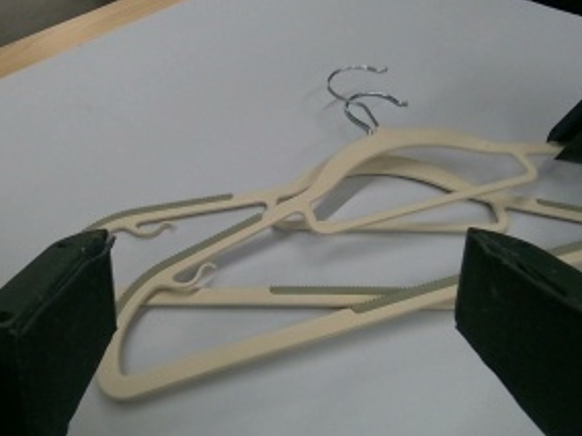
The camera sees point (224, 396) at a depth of 21.7 cm.
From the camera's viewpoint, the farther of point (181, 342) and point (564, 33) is point (564, 33).
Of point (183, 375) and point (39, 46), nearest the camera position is point (183, 375).
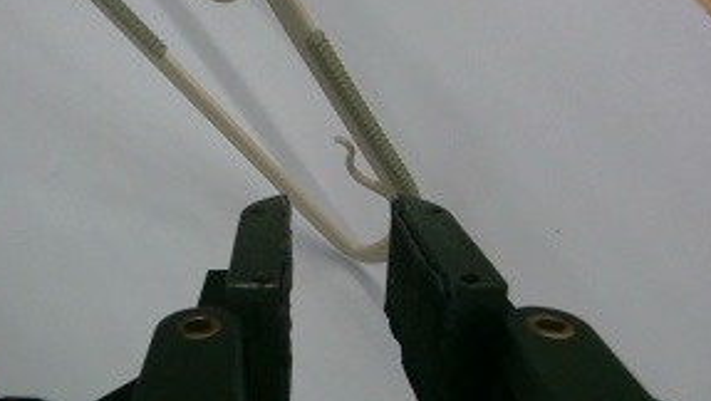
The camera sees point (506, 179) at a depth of 31.4 cm.
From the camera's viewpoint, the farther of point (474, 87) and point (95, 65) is point (474, 87).
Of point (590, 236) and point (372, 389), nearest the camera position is point (372, 389).
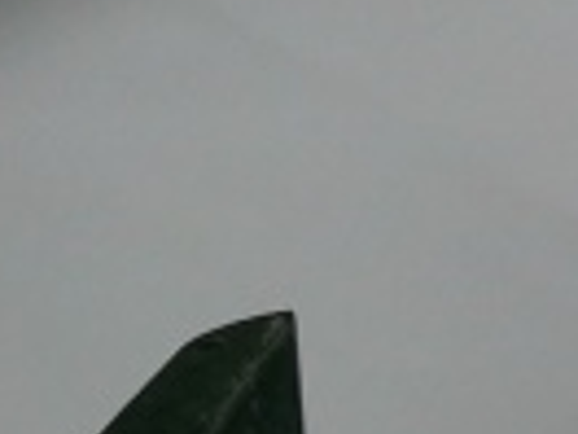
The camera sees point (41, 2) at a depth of 49.3 cm.
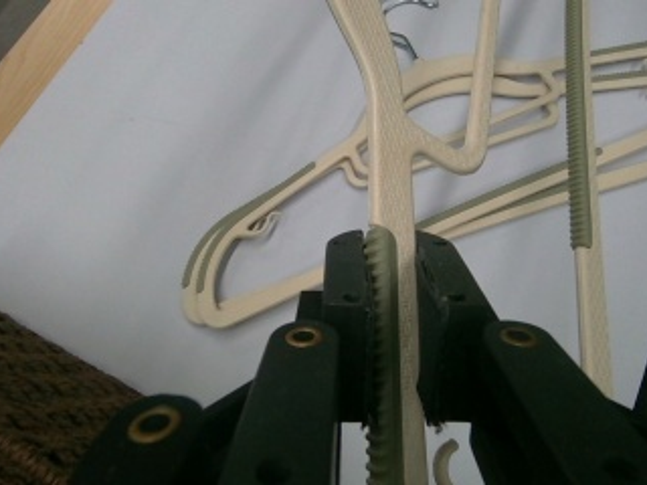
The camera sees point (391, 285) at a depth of 9.7 cm.
